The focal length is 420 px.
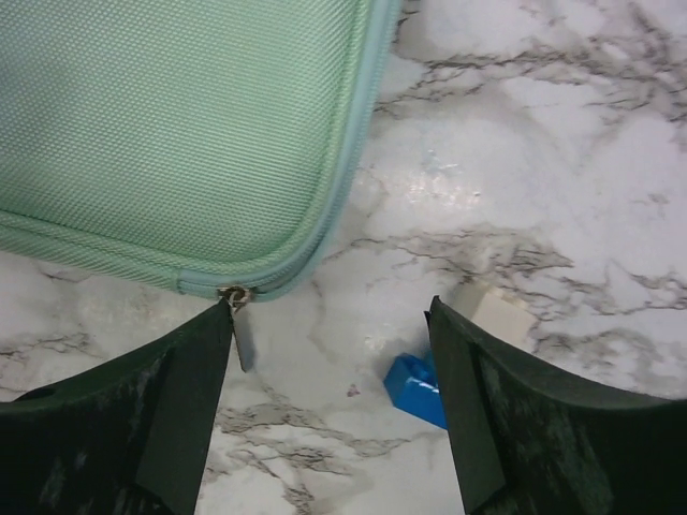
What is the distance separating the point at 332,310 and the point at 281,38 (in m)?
0.15

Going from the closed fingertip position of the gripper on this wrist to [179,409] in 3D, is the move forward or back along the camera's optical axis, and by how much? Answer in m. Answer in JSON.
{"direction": "back", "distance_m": 0.045}

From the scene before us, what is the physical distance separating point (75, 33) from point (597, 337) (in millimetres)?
302

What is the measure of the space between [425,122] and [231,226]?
0.470 ft

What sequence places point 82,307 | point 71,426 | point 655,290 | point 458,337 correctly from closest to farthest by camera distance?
point 71,426
point 458,337
point 82,307
point 655,290

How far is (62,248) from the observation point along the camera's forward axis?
14.4cm

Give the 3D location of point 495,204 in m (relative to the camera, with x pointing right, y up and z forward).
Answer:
(0.088, 0.033, 0.248)

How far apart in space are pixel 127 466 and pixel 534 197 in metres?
0.24

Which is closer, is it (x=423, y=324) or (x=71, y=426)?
(x=71, y=426)

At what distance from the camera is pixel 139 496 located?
0.276ft

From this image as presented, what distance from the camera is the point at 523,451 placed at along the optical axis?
0.07m

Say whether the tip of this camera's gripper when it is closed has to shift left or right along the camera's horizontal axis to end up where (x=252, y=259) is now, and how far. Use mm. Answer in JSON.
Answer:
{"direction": "left", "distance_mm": 27}

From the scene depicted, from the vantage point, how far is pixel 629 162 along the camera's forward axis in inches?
9.96

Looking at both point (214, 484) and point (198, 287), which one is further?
point (214, 484)

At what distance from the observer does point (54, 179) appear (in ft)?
0.45

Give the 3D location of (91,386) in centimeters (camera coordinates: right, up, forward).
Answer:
(-4.9, -2.4, 8.0)

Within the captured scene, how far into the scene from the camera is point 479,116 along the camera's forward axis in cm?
24.1

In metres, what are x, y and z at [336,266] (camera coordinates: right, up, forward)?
(-0.006, -0.004, 0.243)

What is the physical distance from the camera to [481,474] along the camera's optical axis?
97mm

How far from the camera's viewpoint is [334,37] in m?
0.14

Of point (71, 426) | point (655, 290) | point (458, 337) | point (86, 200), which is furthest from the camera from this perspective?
point (655, 290)

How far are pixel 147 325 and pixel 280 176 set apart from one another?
0.477 feet

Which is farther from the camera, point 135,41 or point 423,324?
point 423,324

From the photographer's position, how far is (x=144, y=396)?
0.285 ft

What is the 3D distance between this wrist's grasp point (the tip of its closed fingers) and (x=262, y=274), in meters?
0.03

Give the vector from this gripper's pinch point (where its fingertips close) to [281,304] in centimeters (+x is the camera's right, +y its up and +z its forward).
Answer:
(-3.1, -0.6, 9.4)

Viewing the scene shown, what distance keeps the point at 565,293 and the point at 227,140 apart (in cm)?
22.0
